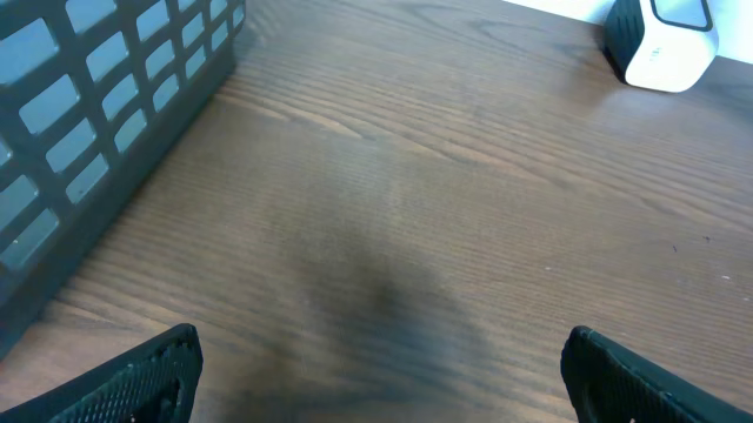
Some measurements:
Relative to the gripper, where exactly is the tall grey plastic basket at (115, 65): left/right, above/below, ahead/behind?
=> left: 4.7 inches, up: 2.2 inches, forward: 4.4 inches
